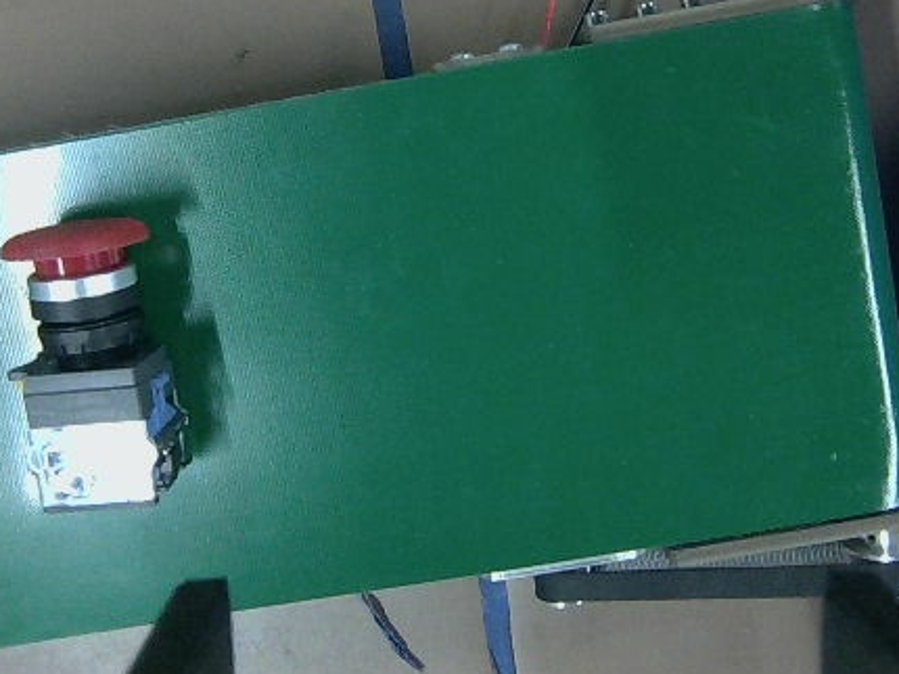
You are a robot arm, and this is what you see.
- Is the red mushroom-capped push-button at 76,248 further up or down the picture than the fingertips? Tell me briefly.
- In the picture, the red mushroom-capped push-button at 76,248 appears further up.
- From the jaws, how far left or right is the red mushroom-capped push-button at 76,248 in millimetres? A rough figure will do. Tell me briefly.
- It's 116 millimeters to the left.
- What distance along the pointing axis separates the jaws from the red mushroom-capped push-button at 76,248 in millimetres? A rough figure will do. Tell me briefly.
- The red mushroom-capped push-button at 76,248: 113 millimeters.
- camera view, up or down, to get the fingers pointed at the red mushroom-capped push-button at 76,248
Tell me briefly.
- Direction: up.
